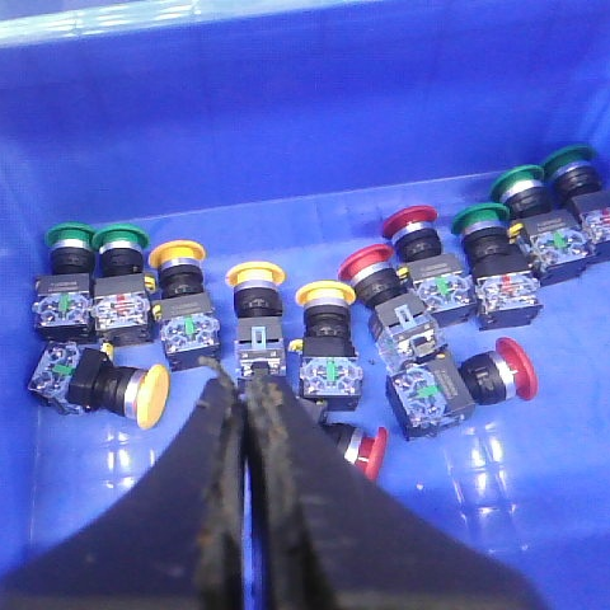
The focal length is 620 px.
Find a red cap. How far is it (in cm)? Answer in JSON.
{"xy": [417, 212], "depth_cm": 40.8}
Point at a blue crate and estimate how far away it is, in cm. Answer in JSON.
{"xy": [268, 136], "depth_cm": 40.5}
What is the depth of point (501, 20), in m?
0.353
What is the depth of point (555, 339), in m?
0.390
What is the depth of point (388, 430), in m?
0.369
